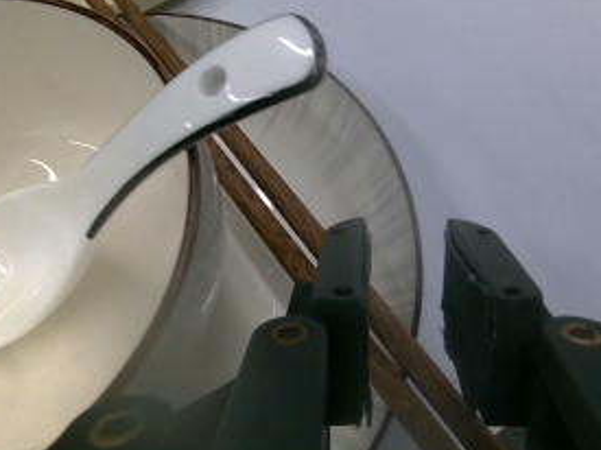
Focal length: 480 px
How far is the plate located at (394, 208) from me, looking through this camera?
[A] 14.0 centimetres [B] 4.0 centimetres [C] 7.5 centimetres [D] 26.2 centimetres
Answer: [A]
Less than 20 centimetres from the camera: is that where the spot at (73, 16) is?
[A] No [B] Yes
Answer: [B]
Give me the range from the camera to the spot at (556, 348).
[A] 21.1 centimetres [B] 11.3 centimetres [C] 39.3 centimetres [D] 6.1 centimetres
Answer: [D]
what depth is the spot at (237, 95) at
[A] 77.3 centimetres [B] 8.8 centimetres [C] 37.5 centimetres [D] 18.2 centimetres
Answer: [B]
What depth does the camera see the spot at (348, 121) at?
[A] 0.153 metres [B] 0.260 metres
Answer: [A]
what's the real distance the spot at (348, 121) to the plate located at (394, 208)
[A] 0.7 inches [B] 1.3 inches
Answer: [B]
